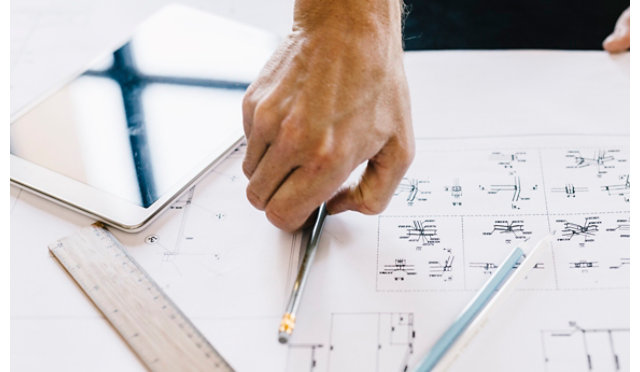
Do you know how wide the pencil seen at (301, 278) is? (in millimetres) My estimate is 6 mm.
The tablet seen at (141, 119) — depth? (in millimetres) Close to 724 mm.
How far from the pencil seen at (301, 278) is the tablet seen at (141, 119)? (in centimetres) approx 18.2 cm
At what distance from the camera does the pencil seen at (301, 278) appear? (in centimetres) Roughly 61.9 cm from the viewpoint.
